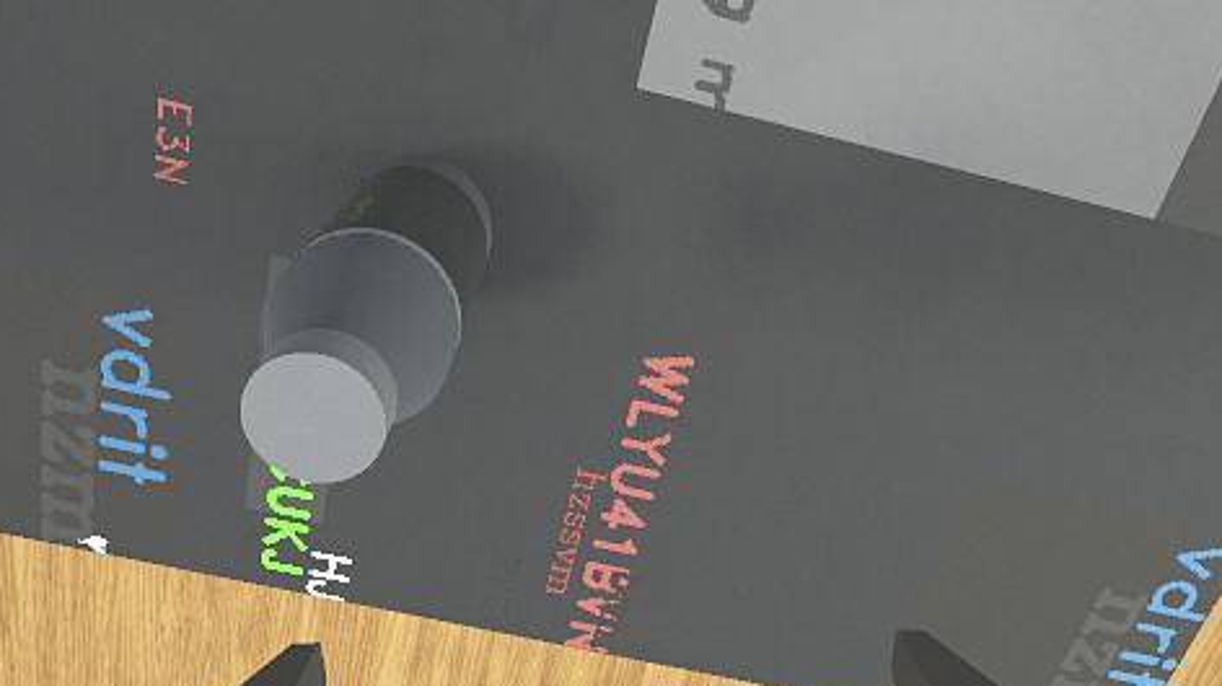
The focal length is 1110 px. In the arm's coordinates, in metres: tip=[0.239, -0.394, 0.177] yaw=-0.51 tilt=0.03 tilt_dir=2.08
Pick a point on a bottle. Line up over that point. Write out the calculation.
Bottle: at (366, 319)
Going straight down, the gripper lands at: (614, 230)
Offset right in the picture ≈ -0.054 m
Offset up in the picture ≈ 0.015 m, after correcting for the viewing angle (in raw pixels, the point is below the landing spot)
Picture right, in the arm's axes = (cos(yaw), sin(yaw)) = (cos(-0.51), sin(-0.51)) = (0.873, -0.488)
Picture up, in the arm's axes = (-sin(yaw), cos(yaw)) = (0.488, 0.873)
Move = offset right × picture right + offset up × picture up = -0.054 × (0.873, -0.488) + 0.015 × (0.488, 0.873) = (-0.040, 0.039) m
Target = tip + move = (0.239, -0.394) + (-0.040, 0.039) = (0.199, -0.355) m
Length of the move = √((-0.040)² + 0.039²) = 0.056 m
Lined up to begin with (within 0.02 m)? 0.056 ≥ 0.02, so no
